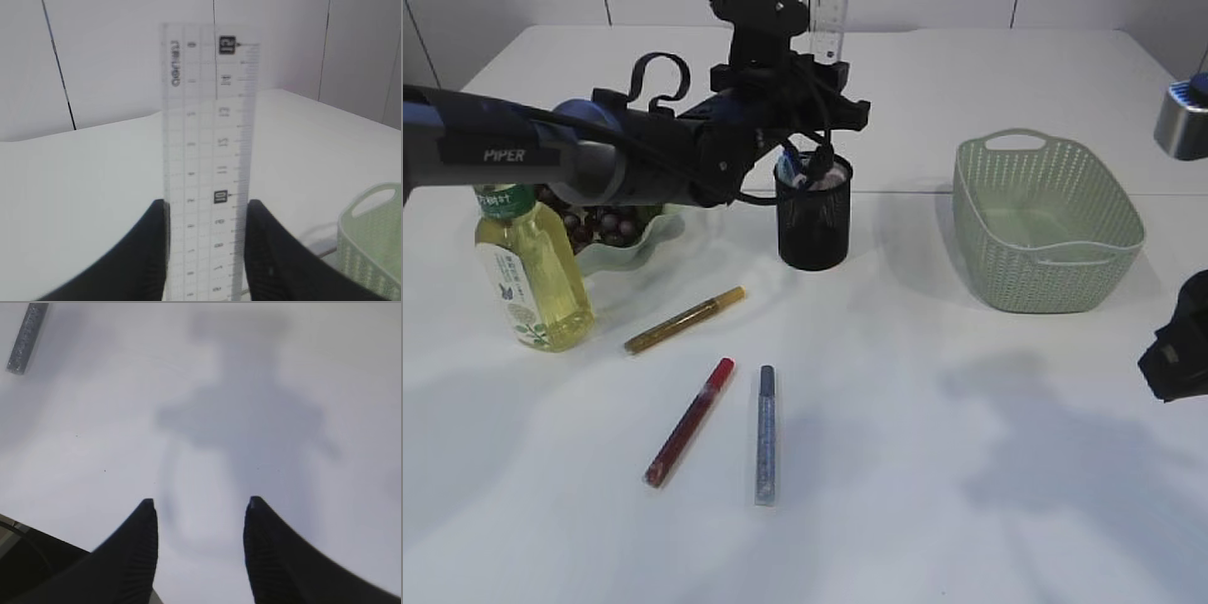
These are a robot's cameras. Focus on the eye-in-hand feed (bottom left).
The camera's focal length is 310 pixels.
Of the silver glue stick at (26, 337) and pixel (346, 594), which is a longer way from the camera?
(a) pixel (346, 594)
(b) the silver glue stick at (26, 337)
b
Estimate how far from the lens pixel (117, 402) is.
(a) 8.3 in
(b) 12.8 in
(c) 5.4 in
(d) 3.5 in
b
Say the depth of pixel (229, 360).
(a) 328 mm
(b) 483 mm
a
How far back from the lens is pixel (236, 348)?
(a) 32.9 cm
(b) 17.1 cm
a
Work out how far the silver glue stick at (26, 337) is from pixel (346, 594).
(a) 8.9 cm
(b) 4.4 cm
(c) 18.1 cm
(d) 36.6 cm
d
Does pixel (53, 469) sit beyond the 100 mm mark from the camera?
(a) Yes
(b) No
a
